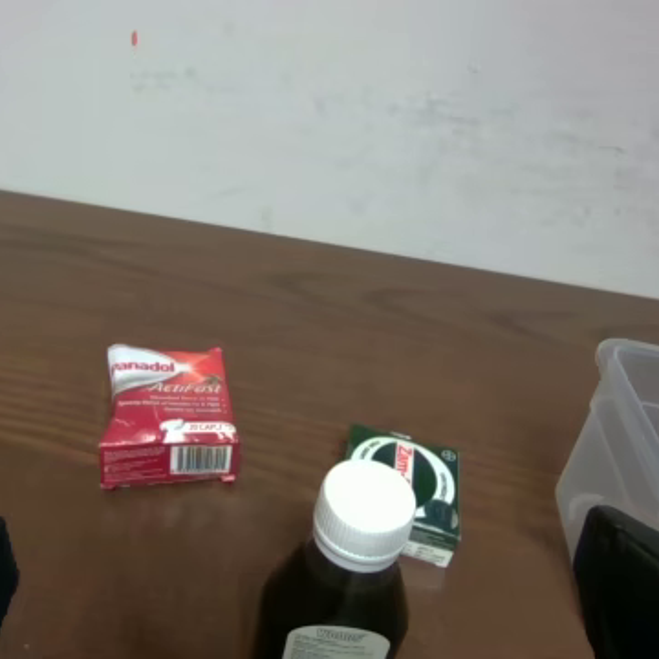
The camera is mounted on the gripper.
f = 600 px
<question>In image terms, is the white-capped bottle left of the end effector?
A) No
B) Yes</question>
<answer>A</answer>
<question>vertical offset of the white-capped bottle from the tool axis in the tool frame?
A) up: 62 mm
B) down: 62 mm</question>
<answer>B</answer>
